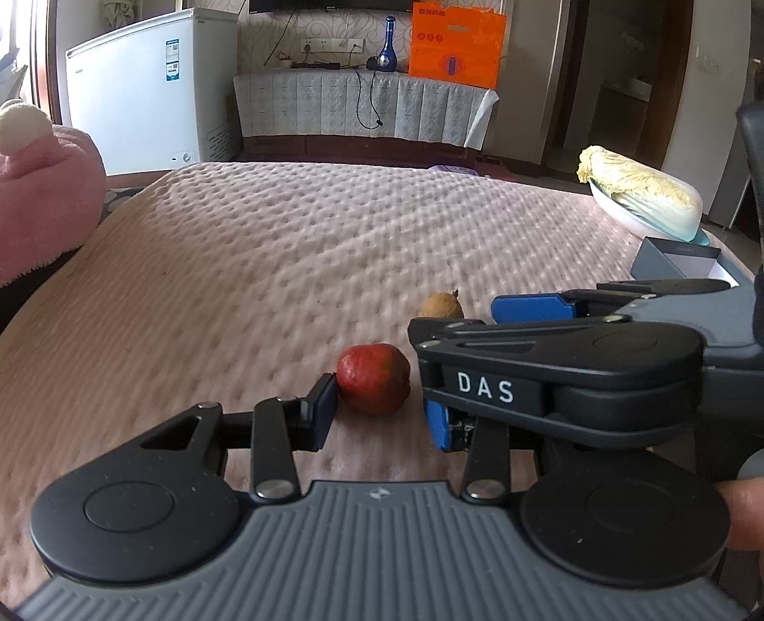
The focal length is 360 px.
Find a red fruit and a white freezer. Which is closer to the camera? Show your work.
Red fruit: pixel (374, 379), depth ~ 14.2 cm
White freezer: pixel (148, 91), depth ~ 114.4 cm
Depths: 14.2 < 114.4
Closer: red fruit
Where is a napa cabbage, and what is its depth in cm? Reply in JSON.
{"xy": [645, 196], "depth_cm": 35.7}
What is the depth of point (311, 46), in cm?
159.2
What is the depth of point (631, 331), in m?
0.080
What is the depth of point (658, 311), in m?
0.096
